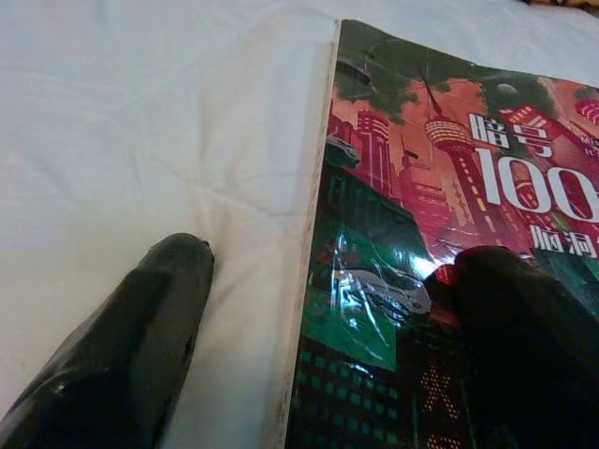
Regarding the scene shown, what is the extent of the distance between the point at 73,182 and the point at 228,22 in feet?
0.347

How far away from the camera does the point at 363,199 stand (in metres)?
0.111

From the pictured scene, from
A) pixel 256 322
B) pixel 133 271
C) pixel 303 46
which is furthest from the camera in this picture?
pixel 303 46

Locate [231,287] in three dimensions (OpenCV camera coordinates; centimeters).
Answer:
(-1.9, 1.6, 10.0)

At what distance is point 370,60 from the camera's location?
164 millimetres

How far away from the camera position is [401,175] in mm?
123

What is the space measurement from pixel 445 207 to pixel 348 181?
0.103ft

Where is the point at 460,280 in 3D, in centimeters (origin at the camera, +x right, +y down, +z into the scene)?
(3.9, 1.4, 9.6)

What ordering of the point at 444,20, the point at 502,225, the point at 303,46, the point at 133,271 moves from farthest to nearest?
1. the point at 444,20
2. the point at 303,46
3. the point at 502,225
4. the point at 133,271

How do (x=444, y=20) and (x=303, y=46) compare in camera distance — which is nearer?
(x=303, y=46)

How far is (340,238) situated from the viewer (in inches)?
4.03

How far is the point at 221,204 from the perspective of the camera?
115 mm

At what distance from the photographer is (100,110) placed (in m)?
0.130

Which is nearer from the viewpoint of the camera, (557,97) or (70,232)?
(70,232)

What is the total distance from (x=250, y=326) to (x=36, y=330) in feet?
0.154

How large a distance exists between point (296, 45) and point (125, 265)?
12.4 cm

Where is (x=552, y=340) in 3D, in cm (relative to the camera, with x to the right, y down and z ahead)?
(4.2, 1.9, 6.4)

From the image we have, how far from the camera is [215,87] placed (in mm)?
146

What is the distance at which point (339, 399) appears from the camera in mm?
79

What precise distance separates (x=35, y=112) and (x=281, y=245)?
0.091 meters

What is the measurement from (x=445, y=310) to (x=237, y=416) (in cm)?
5.6

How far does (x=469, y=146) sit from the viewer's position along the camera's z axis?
141 millimetres

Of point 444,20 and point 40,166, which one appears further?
point 444,20
